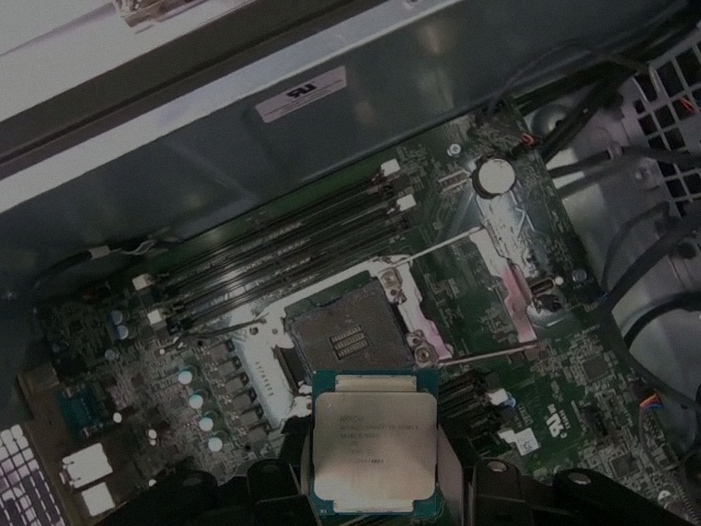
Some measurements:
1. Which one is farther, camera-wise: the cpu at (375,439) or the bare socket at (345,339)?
the bare socket
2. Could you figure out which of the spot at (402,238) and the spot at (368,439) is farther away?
the spot at (402,238)
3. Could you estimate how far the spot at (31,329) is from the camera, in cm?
~21.2 centimeters
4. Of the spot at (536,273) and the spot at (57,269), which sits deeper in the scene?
the spot at (536,273)
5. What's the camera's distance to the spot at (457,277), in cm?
~25.0 centimeters
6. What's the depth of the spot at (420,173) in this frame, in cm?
~25.0 centimeters
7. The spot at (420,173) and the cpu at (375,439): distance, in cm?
~15.6 centimeters
